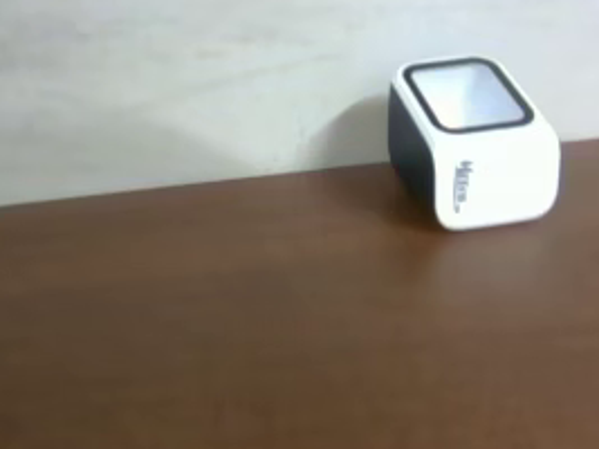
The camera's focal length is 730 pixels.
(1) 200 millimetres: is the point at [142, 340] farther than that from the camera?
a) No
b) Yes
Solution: b
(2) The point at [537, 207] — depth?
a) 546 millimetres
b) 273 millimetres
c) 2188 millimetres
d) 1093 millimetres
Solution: a
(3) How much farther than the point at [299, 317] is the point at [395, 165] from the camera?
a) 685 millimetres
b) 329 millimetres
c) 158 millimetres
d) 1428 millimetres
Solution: c
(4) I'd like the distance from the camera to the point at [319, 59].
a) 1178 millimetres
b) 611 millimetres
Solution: b
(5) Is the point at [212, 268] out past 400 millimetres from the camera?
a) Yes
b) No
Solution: a
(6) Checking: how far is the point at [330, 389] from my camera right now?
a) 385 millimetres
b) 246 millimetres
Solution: a
